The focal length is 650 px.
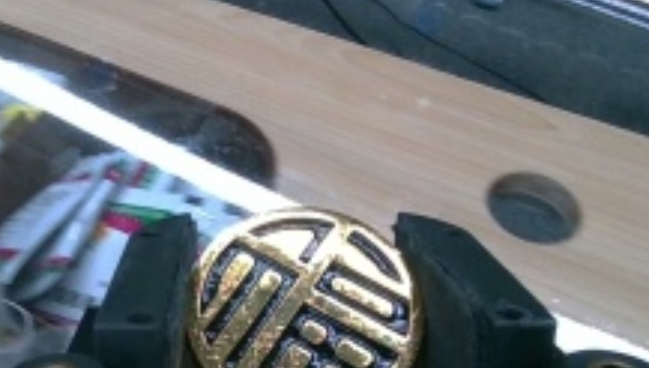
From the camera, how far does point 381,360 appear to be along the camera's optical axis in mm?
86

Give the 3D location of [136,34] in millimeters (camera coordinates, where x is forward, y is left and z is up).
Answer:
(437, 129, 102)

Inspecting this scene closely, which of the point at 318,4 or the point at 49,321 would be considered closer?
the point at 49,321

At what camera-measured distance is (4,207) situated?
294 millimetres

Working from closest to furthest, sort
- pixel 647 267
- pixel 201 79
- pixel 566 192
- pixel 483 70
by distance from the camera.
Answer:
pixel 647 267 < pixel 566 192 < pixel 201 79 < pixel 483 70

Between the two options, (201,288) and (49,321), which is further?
(49,321)

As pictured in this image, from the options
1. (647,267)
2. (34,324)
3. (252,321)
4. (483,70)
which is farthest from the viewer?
(483,70)

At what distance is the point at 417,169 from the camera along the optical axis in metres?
0.38

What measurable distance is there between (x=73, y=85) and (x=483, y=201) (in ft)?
0.75

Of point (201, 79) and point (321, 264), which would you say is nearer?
point (321, 264)

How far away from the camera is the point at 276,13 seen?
1.59 meters

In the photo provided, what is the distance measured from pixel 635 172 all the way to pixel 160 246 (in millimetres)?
362

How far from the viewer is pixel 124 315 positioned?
0.234 feet

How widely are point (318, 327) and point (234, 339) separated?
0.01m

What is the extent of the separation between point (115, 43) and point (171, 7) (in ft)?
0.18

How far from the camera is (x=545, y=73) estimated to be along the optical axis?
4.995 feet

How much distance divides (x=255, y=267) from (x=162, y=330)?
0.02 metres

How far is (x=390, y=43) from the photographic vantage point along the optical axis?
5.085ft

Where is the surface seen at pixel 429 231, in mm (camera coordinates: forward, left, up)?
(97, -15, -7)

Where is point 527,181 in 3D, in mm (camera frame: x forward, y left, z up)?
(382, -112, 1)

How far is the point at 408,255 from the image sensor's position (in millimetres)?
94

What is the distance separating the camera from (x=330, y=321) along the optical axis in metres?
0.09

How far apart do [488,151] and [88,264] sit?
237mm
